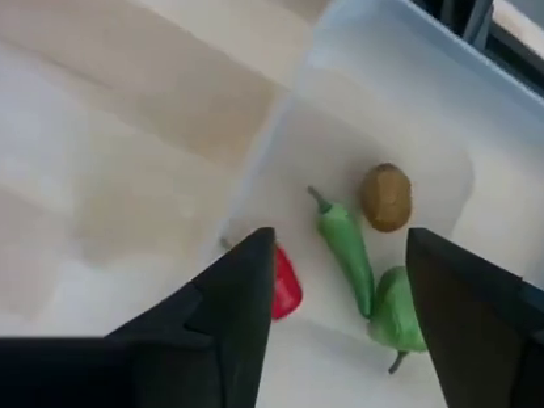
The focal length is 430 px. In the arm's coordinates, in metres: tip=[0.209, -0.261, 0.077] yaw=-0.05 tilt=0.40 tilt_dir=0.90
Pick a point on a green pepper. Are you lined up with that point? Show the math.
Green pepper: pixel (396, 306)
Going straight down, the gripper lands at: (290, 214)
Gap right in the picture ≈ 0.044 m
Gap up in the picture ≈ -0.039 m
Picture right, in the arm's axes = (cos(yaw), sin(yaw)) = (cos(-0.05), sin(-0.05)) = (0.999, -0.050)
Picture up, in the arm's axes = (-sin(yaw), cos(yaw)) = (0.050, 0.999)
Move = gap right × picture right + gap up × picture up = 0.044 × (0.999, -0.050) + (-0.039) × (0.050, 0.999) = (0.042, -0.041) m
New position = tip + move = (0.209, -0.261) + (0.042, -0.041) = (0.251, -0.302) m
Length of the move = √(0.042² + (-0.041)²) = 0.059 m
Lined up (within 0.02 m)? 0.059 ≥ 0.02, so no
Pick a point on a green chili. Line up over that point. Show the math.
Green chili: pixel (345, 247)
Going straight down, the gripper lands at: (290, 214)
Gap right in the picture ≈ 0.023 m
Gap up in the picture ≈ -0.013 m
Picture right, in the arm's axes = (cos(yaw), sin(yaw)) = (cos(-0.05), sin(-0.05)) = (0.999, -0.050)
Picture up, in the arm's axes = (-sin(yaw), cos(yaw)) = (0.050, 0.999)
Move = gap right × picture right + gap up × picture up = 0.023 × (0.999, -0.050) + (-0.013) × (0.050, 0.999) = (0.022, -0.014) m
New position = tip + move = (0.209, -0.261) + (0.022, -0.014) = (0.231, -0.275) m
Length of the move = √(0.022² + (-0.014)²) = 0.026 m
Already lined up (within 0.02 m)? 0.026 ≥ 0.02, so no
